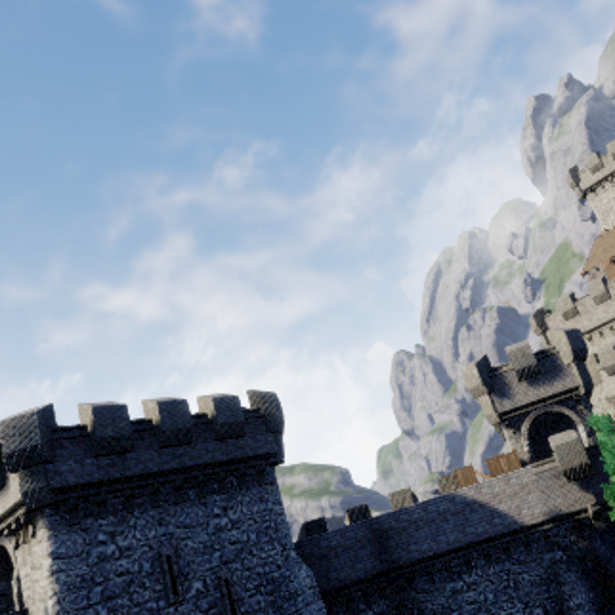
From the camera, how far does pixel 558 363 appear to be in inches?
1310

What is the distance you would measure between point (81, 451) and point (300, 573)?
10.5 metres

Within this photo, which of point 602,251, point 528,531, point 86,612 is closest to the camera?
point 86,612

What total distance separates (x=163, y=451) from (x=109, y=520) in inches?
124

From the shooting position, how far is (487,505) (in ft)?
94.7

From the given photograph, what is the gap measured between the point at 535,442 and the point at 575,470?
31.4ft

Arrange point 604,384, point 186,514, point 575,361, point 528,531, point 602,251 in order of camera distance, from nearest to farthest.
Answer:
point 186,514, point 528,531, point 575,361, point 604,384, point 602,251

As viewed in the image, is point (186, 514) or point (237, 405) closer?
point (186, 514)

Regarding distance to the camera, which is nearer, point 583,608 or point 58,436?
point 58,436

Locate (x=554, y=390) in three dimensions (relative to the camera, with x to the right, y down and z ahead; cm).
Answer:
(1393, 474, 3296)

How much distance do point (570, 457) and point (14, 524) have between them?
76.5 ft

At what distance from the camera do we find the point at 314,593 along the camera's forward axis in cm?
2566

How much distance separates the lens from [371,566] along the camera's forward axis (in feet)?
96.7

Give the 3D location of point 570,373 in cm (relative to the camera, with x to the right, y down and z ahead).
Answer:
(1479, 377, 3292)

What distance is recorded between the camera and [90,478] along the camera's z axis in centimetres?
2234

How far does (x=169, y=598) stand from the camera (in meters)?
22.3

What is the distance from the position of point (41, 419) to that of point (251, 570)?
10.1m

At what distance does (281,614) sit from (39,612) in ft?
29.4

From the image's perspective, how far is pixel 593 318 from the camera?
162 feet

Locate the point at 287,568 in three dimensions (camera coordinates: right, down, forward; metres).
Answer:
(-0.76, 11.13, 25.68)

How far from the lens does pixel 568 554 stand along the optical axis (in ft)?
90.1

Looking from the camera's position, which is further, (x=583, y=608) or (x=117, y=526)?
(x=583, y=608)

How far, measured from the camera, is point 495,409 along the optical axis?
111ft
